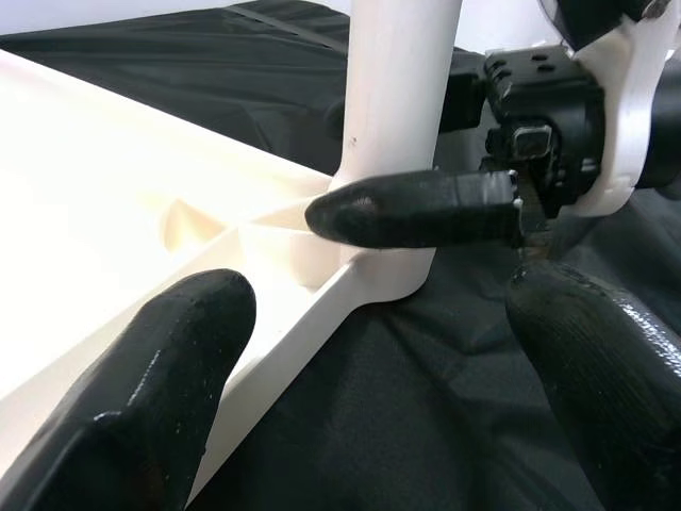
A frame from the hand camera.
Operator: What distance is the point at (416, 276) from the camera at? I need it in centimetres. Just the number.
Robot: 17.9
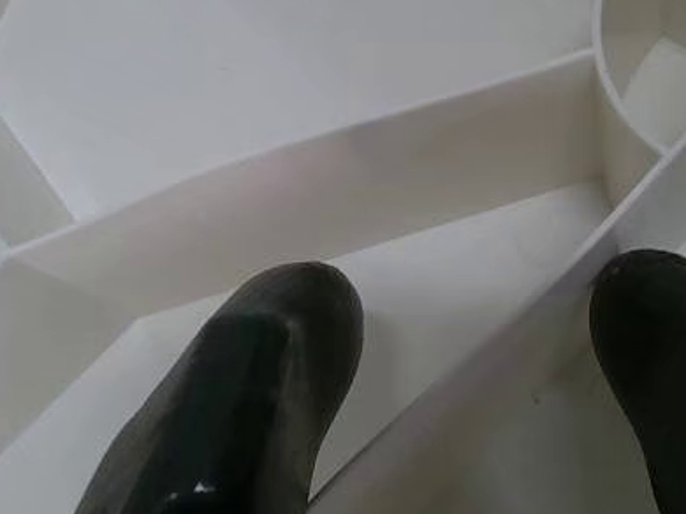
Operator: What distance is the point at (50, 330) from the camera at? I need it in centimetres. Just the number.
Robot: 13.6
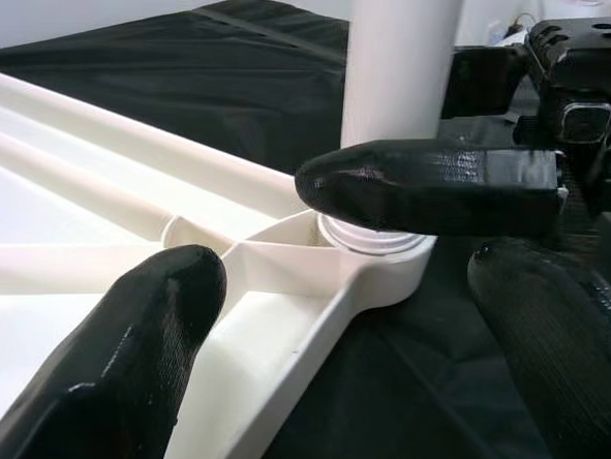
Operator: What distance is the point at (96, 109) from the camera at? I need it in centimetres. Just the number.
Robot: 22.1
